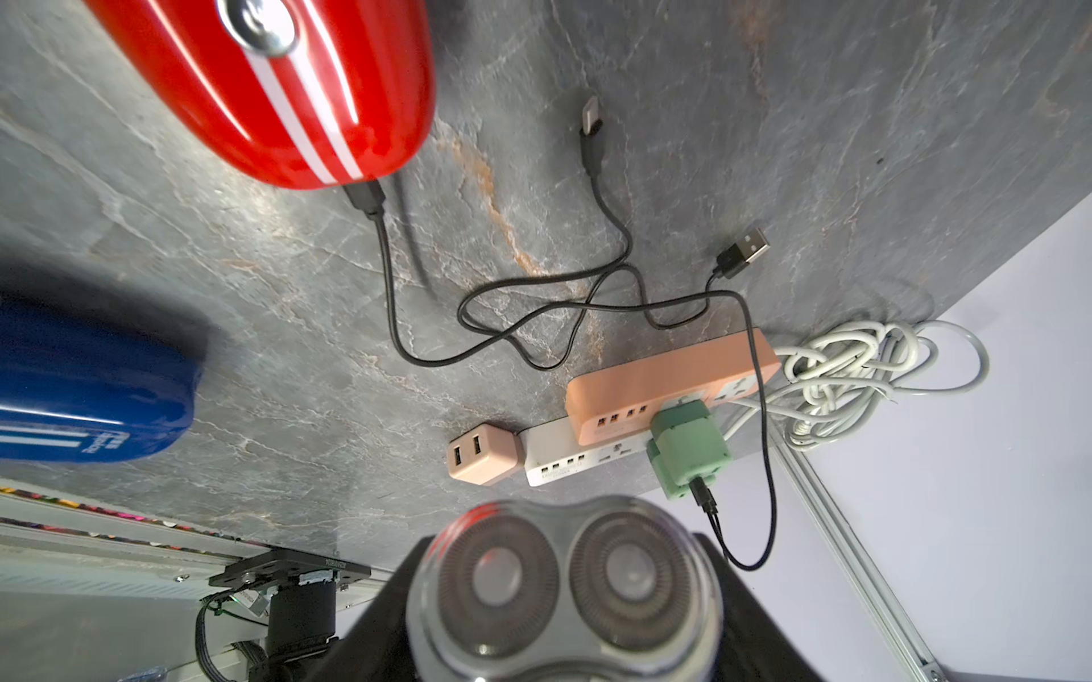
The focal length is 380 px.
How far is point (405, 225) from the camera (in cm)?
14.2
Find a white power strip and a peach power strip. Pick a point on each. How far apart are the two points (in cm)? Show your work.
White power strip: at (559, 458), depth ≈ 30.6 cm
Peach power strip: at (616, 399), depth ≈ 26.4 cm
Offset in the image plane ≈ 6.3 cm
Depth offset = 30.6 - 26.4 = 4.2 cm
Total distance = √(offset in the image plane² + depth offset²) = √(6.3² + 4.2²) = 7.6 cm
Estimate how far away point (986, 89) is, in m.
0.178
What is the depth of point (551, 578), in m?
0.061
